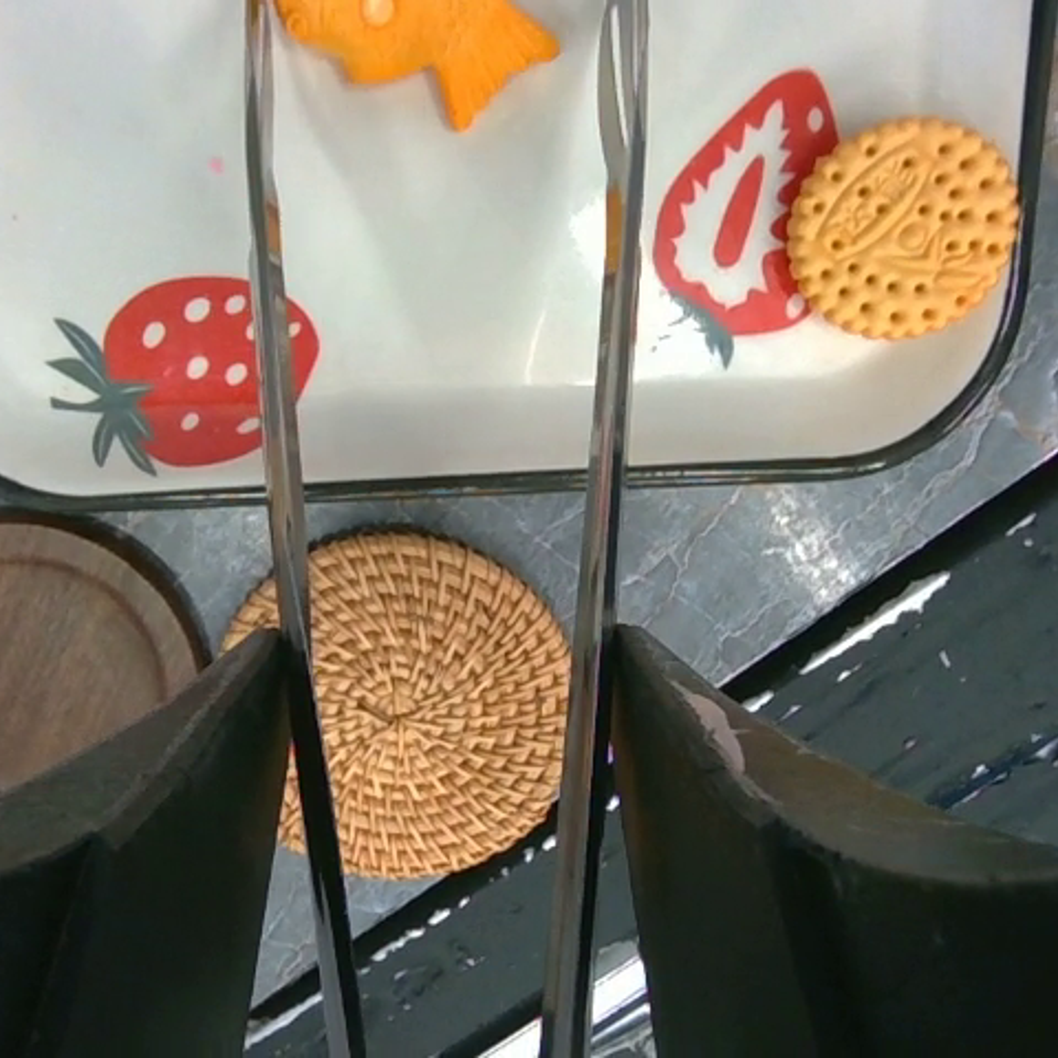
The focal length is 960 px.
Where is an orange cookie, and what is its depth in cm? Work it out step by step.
Location: (902, 219)
Edge pixels: (790, 229), (1015, 229)
Span in pixels = 1015 - 790 = 225 px
Actual span: about 4.7 cm
Distance from the camera = focal length * actual span / span in pixels = 960 * 4.7 / 225 = 20.1 cm
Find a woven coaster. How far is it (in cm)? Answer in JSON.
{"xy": [441, 649], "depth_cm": 24.7}
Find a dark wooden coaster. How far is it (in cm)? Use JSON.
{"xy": [27, 644], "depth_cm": 24.3}
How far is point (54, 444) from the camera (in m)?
0.227
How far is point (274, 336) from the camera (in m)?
0.226
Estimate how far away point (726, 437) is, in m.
0.231
